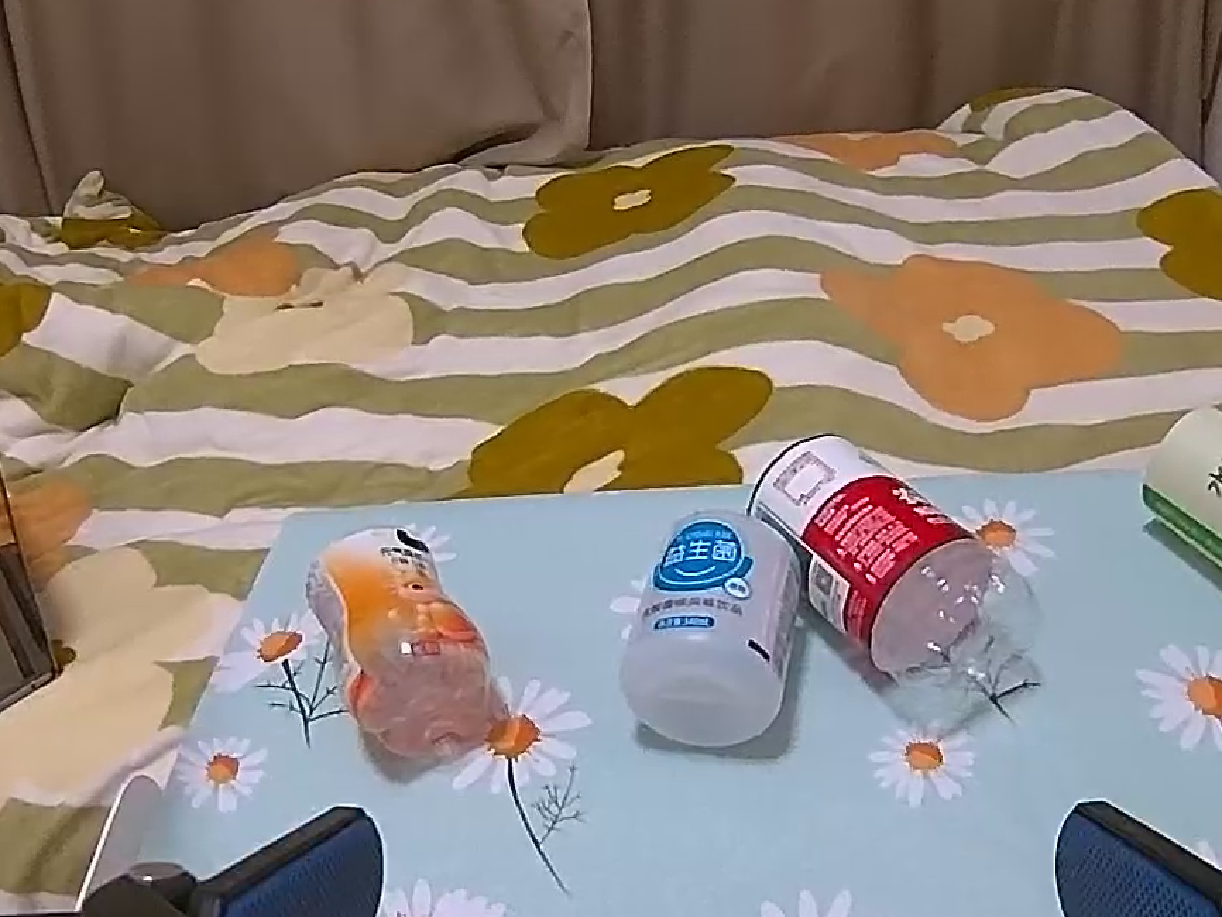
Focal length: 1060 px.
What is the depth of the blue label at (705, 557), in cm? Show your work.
Physical span ≈ 3.3 cm
Edge pixels: (664, 553), (751, 562)
Span in pixels = √((751 - 664)² + (562 - 553)²) = 87 px
Depth = focal length × physical span / span in pixels = 1060 × 3.3 / 87 = 40.2 cm
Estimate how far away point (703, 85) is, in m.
1.44
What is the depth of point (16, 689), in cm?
65.9
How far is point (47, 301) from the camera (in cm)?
92.7
